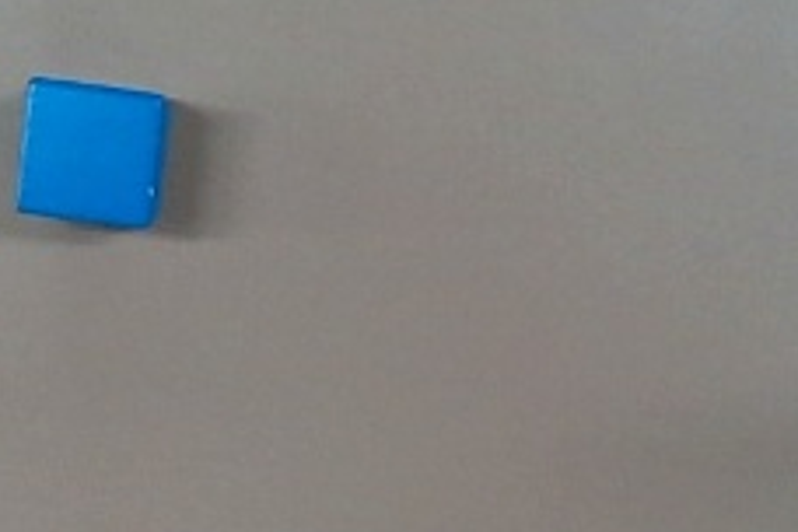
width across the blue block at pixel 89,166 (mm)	52
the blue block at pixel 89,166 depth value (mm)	501
